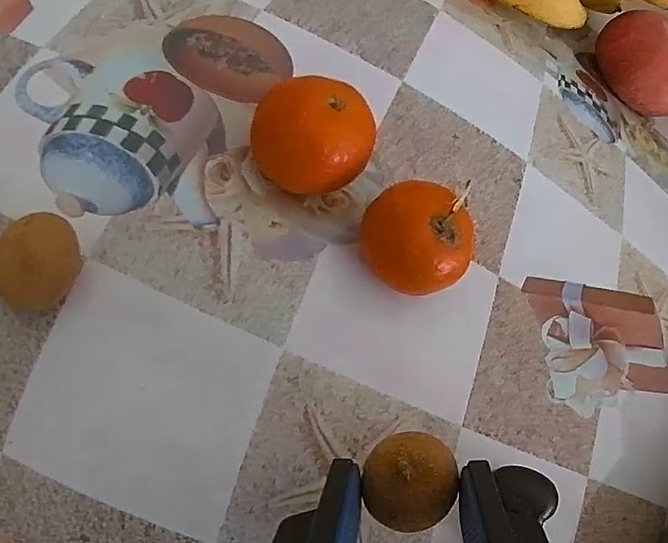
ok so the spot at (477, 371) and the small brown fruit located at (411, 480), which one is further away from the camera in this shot spot at (477, 371)
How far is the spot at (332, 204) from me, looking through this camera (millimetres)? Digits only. 173
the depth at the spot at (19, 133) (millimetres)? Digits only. 142
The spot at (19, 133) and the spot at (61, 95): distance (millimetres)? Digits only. 20
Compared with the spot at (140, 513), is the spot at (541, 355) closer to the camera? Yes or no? No.
